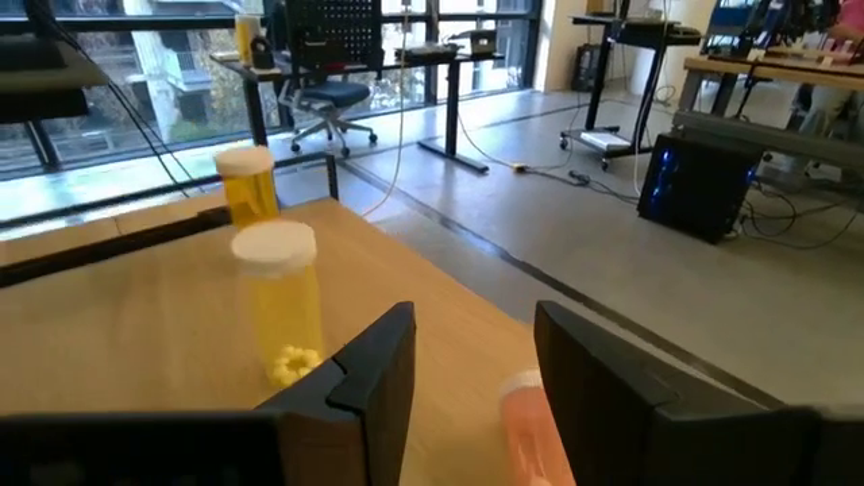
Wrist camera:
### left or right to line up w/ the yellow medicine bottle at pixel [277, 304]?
left

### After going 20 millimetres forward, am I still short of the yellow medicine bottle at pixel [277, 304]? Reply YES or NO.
YES

